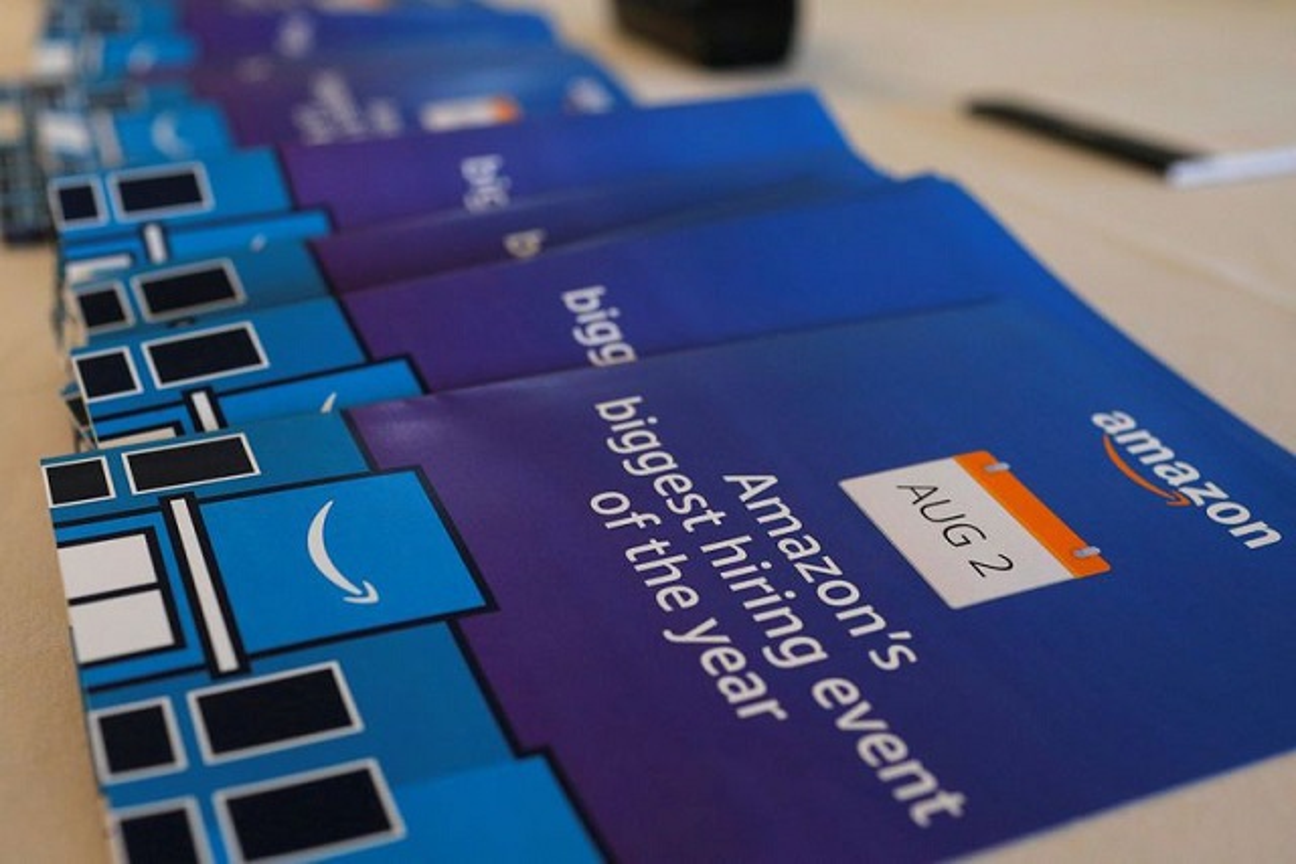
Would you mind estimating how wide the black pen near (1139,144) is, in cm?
0.9
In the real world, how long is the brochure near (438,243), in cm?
19.2
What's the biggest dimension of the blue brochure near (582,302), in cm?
20.4
